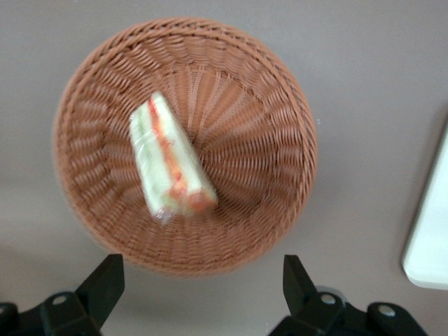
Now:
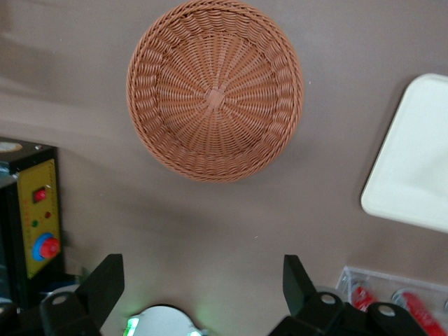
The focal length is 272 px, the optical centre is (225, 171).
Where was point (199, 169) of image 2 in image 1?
[178, 256]
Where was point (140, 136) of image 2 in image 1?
[86, 224]
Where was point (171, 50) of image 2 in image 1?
[119, 96]
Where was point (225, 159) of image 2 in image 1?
[214, 238]
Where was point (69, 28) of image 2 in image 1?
out of view
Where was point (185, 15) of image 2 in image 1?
[130, 46]
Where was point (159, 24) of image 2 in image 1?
[92, 64]
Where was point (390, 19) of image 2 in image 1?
[421, 25]
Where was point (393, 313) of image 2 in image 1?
on the gripper
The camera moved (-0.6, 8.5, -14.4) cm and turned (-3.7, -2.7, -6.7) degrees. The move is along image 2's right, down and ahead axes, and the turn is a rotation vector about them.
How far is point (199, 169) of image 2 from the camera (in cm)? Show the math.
In image 1: (178, 256)
Lens distortion: small
With the camera's turn undone = (178, 256) rotated by (3.7, 2.7, 6.7) degrees = (183, 231)
Parallax in y = 231 - 169 = 62 px
Pixels from centre = 231 - 171 = 60 px
Depth = (focal length · move down - pixels from centre · move ahead) / parallax = (272 · 8.5 - 60 · (-14.4)) / 62 = (2312 - (-864)) / 62 = 3176 / 62 = 51.2 cm
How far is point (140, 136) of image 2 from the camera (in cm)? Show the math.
In image 1: (86, 224)
Lens distortion: small
With the camera's turn undone = (86, 224) rotated by (3.7, 2.7, 6.7) degrees = (99, 190)
Parallax in y = 190 - 136 = 54 px
Pixels from centre = 190 - 171 = 19 px
Depth = (focal length · move down - pixels from centre · move ahead) / parallax = (272 · 8.5 - 19 · (-14.4)) / 54 = (2312 - (-273.6)) / 54 = 2585.6 / 54 = 47.9 cm
